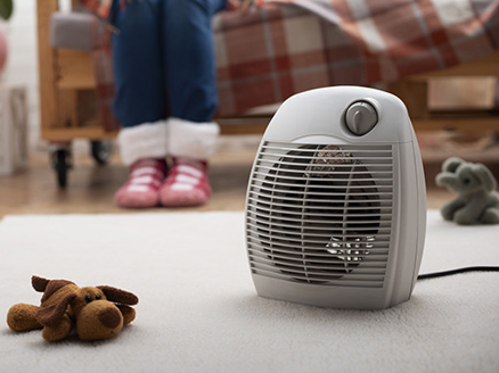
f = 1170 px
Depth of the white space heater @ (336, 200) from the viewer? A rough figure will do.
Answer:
approx. 150 centimeters
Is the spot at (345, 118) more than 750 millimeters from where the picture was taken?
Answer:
yes
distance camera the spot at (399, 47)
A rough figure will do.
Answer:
approx. 236 centimeters
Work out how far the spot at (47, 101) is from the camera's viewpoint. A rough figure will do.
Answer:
approx. 255 centimeters
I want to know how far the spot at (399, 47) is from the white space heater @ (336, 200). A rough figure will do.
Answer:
approx. 94 centimeters
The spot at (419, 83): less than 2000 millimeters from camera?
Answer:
no
